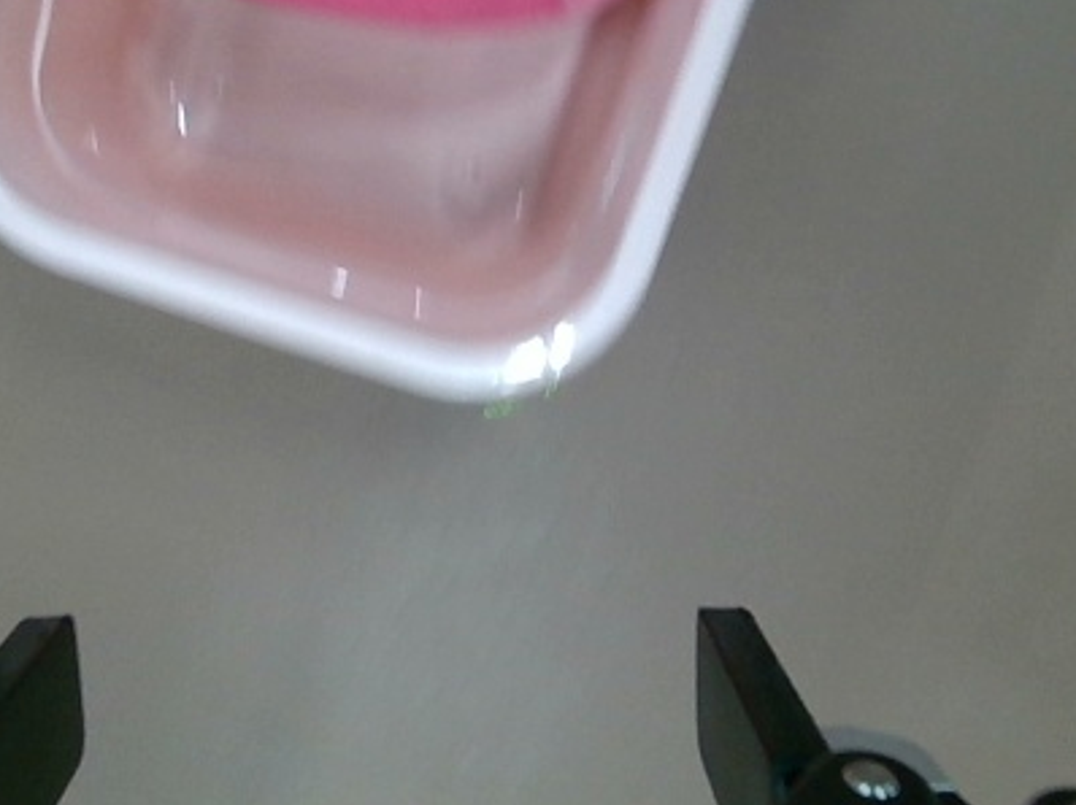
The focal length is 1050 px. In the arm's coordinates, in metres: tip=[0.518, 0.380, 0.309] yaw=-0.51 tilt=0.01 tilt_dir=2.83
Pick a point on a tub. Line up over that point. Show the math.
Tub: pixel (401, 341)
Where the gripper would land: (421, 377)
Offset right in the image ≈ -0.006 m
Offset up in the image ≈ 0.011 m
Image right, in the arm's axes = (cos(yaw), sin(yaw)) = (cos(-0.51), sin(-0.51)) = (0.873, -0.488)
Image up, in the arm's axes = (-sin(yaw), cos(yaw)) = (0.488, 0.873)
Move = offset right × image right + offset up × image up = -0.006 × (0.873, -0.488) + 0.011 × (0.488, 0.873) = (0.000, 0.013) m
Target = tip + move = (0.518, 0.380) + (0.000, 0.013) = (0.518, 0.393) m
Distance to move = √(0.000² + 0.013²) = 0.013 m
Lined up before the move (within 0.02 m)? 0.013 < 0.02, so yes
